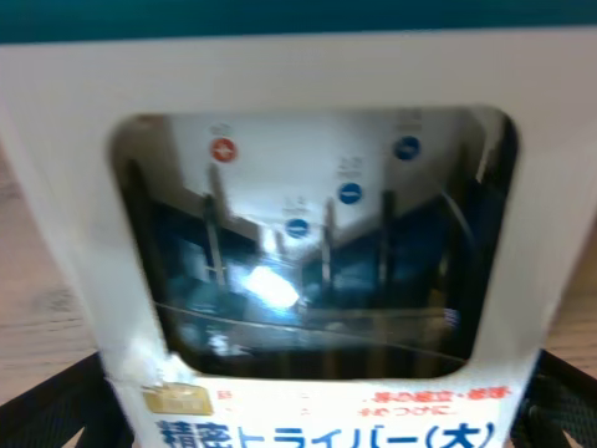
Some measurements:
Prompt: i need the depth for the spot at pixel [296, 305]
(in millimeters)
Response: around 69 mm

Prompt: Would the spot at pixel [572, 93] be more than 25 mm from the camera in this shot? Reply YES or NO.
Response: YES

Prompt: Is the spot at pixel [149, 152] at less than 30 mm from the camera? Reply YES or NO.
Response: NO

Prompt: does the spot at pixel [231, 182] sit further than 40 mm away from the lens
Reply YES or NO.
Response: YES

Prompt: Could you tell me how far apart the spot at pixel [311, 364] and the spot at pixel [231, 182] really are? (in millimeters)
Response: around 33 mm

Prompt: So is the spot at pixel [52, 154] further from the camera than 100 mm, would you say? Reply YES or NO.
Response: NO

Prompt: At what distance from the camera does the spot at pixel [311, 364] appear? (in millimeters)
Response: around 68 mm

